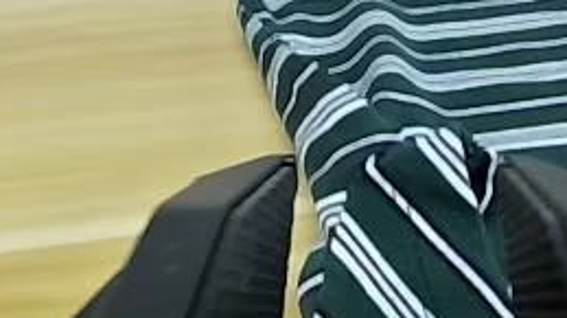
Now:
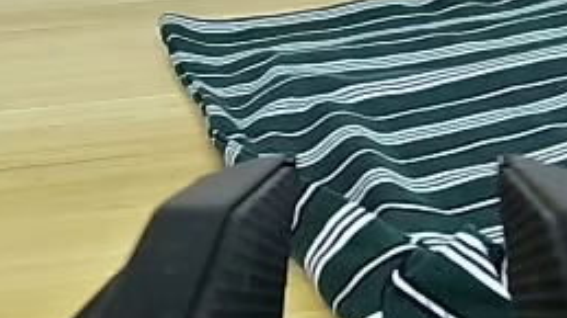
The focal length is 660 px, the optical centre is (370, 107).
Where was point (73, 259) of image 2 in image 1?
[139, 121]
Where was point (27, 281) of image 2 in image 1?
[98, 140]
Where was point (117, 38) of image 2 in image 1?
out of view
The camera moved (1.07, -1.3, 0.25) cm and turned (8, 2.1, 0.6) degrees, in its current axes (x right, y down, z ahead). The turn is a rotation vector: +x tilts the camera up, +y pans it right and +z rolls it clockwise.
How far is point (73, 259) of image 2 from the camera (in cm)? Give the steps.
Same point in image 1: (139, 121)
Lens distortion: small
Corrected for the turn = (139, 121) rotated by (-8, -2.1, -0.6) degrees = (109, 218)
Shift in y = 218 - 259 = -41 px
Pixels from centre = 218 - 107 = 111 px
Depth = (focal length × move down - pixels from centre × move ahead) / shift = (660 × (-1.3) - 111 × 0.25) / (-41) = (-858 - 27.75) / (-41) = -885.75 / (-41) = 21.6 cm
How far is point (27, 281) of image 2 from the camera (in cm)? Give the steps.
Same point in image 1: (98, 140)
Lens distortion: small
Corrected for the turn = (98, 140) rotated by (-8, -2.1, -0.6) degrees = (65, 238)
Shift in y = 238 - 281 = -43 px
Pixels from centre = 238 - 107 = 131 px
Depth = (focal length × move down - pixels from centre × move ahead) / shift = (660 × (-1.3) - 131 × 0.25) / (-43) = (-858 - 32.75) / (-43) = -890.75 / (-43) = 20.7 cm
